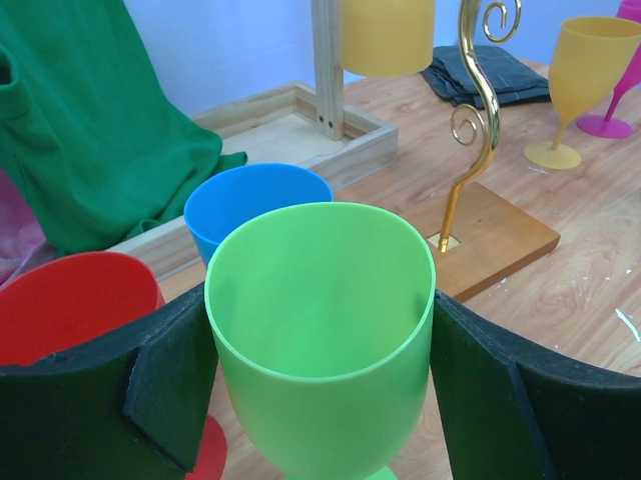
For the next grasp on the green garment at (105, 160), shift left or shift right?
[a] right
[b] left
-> b
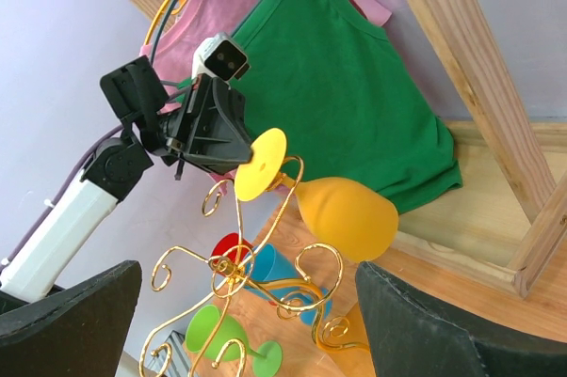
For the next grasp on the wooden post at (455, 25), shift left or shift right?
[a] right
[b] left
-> a
